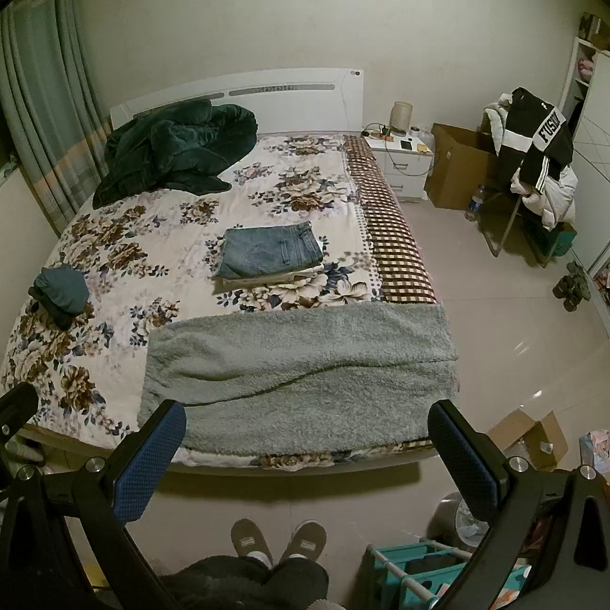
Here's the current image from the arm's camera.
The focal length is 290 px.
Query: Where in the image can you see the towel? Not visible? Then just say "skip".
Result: column 303, row 376
